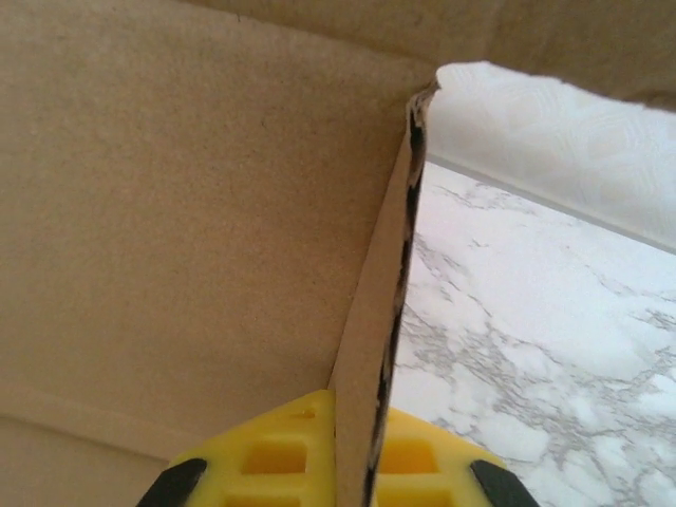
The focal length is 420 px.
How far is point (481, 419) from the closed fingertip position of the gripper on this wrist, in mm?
169

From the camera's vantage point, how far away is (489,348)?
0.841ft

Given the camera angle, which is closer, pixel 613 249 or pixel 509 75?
pixel 509 75

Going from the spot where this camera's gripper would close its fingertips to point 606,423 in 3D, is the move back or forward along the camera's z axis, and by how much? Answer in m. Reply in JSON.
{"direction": "forward", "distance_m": 0.146}

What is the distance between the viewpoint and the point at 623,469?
226 millimetres

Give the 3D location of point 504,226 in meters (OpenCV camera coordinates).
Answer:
(0.126, -0.023, 0.313)

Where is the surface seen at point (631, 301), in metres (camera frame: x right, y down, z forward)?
(0.206, 0.031, 0.289)

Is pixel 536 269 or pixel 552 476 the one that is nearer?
pixel 552 476

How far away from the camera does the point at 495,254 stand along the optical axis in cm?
29.8

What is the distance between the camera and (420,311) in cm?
26.5

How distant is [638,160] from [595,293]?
4.11 inches

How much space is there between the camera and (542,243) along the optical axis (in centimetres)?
30.9

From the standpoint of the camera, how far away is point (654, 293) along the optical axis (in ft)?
0.97

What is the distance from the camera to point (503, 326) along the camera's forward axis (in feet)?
0.87

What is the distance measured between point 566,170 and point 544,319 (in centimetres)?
13.3

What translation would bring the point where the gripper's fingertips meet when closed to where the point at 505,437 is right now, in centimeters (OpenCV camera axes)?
(9.2, 6.4, 13.5)

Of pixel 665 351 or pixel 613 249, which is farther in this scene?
pixel 613 249

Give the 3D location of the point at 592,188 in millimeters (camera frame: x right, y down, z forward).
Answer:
(204, -55, 332)

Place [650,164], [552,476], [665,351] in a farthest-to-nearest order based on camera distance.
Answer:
[650,164]
[665,351]
[552,476]

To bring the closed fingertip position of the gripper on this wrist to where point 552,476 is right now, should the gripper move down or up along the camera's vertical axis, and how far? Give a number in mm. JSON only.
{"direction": "down", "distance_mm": 81}

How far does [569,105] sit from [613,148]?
0.05 metres

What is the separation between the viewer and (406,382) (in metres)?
0.24

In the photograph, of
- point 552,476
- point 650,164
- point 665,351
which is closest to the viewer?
point 552,476

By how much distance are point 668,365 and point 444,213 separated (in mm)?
174

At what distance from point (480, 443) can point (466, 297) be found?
90 mm

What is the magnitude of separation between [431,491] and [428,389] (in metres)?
0.19

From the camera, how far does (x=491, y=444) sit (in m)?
0.23
